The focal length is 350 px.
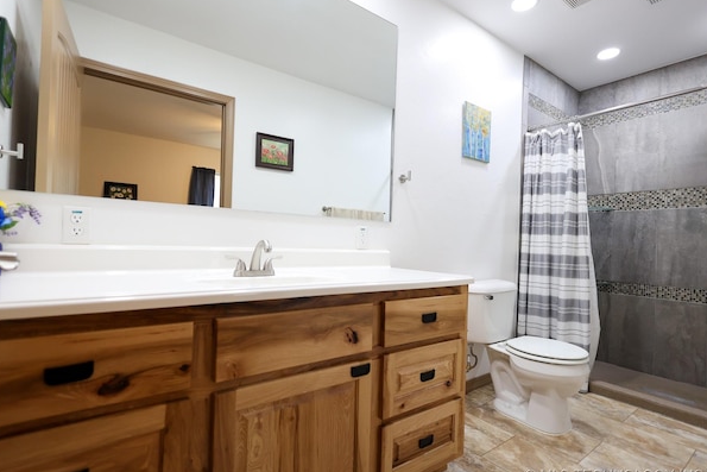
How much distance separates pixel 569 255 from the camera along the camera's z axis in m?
2.26

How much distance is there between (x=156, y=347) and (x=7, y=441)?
10.4 inches

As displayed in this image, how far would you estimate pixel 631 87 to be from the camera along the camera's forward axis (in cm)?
287

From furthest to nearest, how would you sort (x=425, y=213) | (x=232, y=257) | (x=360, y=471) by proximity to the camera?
(x=425, y=213)
(x=232, y=257)
(x=360, y=471)

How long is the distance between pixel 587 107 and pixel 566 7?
139 centimetres

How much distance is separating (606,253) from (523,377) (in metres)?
1.64

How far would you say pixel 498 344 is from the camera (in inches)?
84.0

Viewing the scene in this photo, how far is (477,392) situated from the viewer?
2.30 meters

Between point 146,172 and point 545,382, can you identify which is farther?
point 545,382

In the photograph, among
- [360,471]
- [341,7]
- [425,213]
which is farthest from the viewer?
[425,213]

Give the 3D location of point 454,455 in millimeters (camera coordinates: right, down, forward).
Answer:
(412, 894, 1413)

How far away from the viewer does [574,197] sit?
229 centimetres

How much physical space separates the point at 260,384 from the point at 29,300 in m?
0.52

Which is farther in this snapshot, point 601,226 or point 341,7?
point 601,226

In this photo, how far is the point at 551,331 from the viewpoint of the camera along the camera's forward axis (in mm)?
2336

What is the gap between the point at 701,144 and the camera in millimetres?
2397

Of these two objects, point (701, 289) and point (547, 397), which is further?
point (701, 289)

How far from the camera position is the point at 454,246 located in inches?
86.3

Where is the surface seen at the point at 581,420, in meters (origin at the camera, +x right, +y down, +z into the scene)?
(1.30, 1.05, 1.96)

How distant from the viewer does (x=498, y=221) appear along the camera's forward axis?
97.4 inches

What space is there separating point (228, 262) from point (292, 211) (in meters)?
0.37

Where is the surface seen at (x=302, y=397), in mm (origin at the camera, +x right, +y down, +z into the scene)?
(-144, 459, 998)

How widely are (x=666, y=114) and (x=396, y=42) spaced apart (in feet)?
7.32
